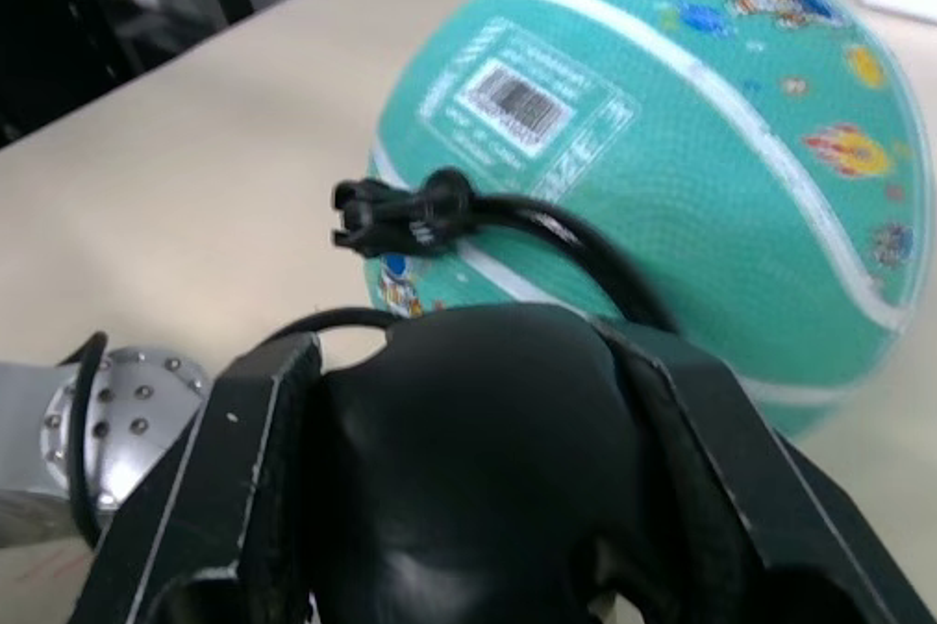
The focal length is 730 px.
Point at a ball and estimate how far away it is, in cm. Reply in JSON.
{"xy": [713, 145], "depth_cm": 17.1}
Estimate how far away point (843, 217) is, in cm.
17.6
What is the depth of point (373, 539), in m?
0.068
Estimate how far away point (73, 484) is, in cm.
21.8
